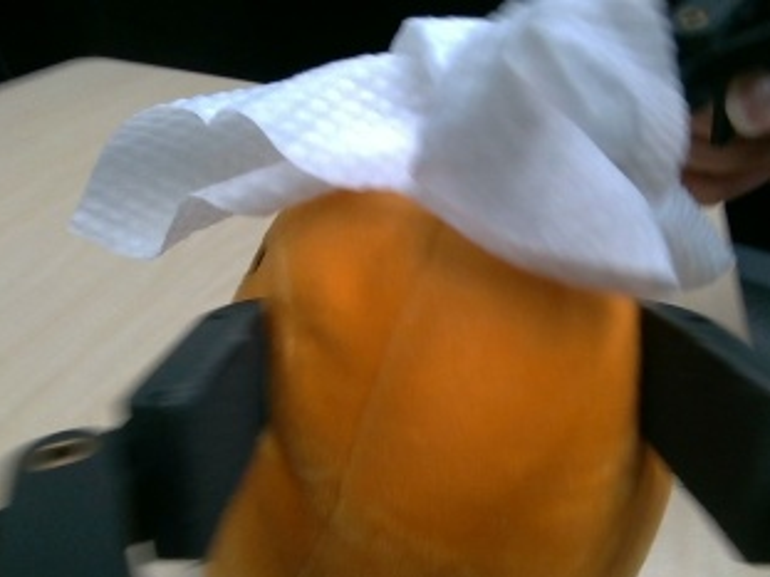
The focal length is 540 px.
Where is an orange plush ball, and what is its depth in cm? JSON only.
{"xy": [456, 474], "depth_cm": 7.7}
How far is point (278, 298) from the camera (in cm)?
8.6
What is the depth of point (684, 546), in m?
0.177
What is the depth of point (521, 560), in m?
0.080
